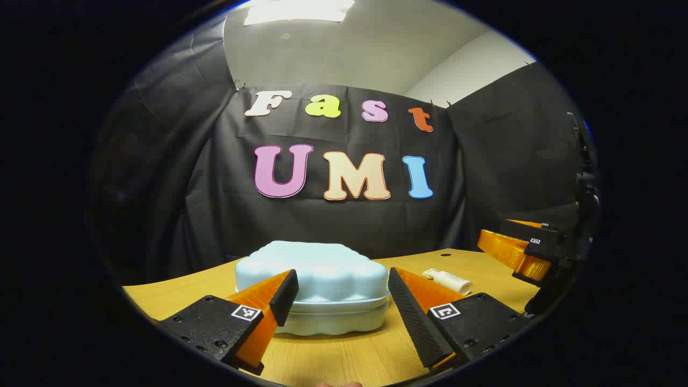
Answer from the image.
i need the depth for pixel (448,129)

That's 99.0 centimetres.

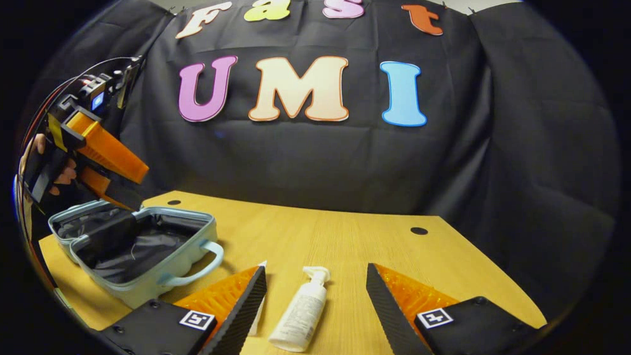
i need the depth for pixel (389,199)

That's 69.1 centimetres.

